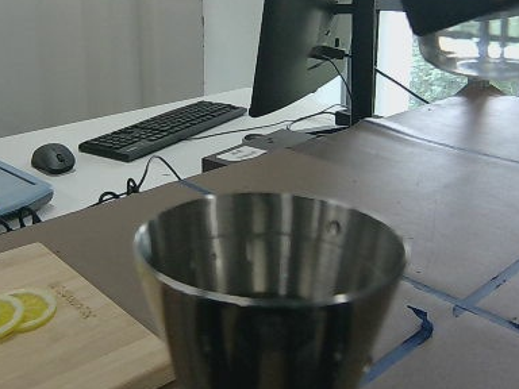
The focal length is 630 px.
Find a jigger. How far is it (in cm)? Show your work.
Location: (291, 347)
Edges: (154, 314), (383, 314)
Apparent span = 383 - 154 = 229 px
Physical span ~ 5.6 cm
Distance = focal length * physical span / apparent span = 630 * 5.6 / 229 = 15.4 cm
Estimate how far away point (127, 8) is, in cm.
265.7
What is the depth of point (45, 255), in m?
0.595
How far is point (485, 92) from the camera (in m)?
1.308
